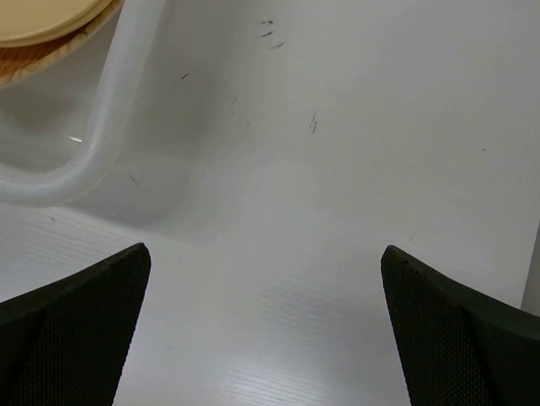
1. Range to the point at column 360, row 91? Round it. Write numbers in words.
thirty-five centimetres
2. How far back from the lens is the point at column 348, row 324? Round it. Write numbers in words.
thirty-four centimetres
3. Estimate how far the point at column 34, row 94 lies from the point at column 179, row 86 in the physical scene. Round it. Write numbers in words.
twelve centimetres
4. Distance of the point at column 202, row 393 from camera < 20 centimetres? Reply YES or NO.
NO
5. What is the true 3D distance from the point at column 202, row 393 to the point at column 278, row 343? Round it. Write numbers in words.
seven centimetres
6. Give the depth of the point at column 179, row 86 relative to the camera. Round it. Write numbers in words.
thirty-four centimetres
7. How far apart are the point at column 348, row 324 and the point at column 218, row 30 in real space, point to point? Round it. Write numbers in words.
twenty-eight centimetres
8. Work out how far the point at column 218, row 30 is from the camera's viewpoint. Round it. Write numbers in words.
thirty-five centimetres
